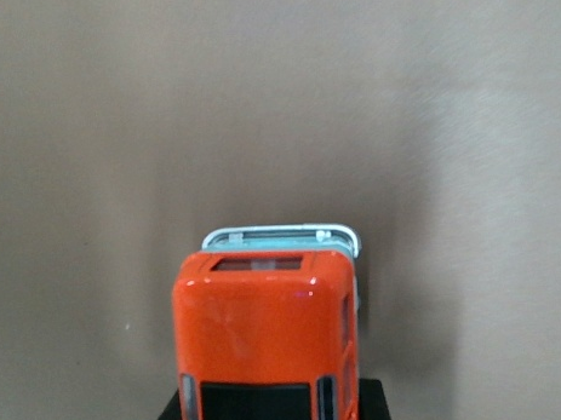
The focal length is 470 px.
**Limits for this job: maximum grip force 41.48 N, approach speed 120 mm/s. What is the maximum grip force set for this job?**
41.48 N

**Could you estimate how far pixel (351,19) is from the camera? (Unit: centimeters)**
The distance from the camera to pixel (351,19) is 15.8 cm.

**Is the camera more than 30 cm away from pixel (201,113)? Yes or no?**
no

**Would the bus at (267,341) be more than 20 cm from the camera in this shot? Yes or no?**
no

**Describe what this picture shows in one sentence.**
An orange toy vehicle with a light blue front end sits on a plain brownish-grey surface, with black parts showing at the bottom edge.

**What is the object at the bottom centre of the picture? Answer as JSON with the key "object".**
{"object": "toy vehicle"}

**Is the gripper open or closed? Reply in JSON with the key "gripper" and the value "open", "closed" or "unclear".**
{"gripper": "unclear"}

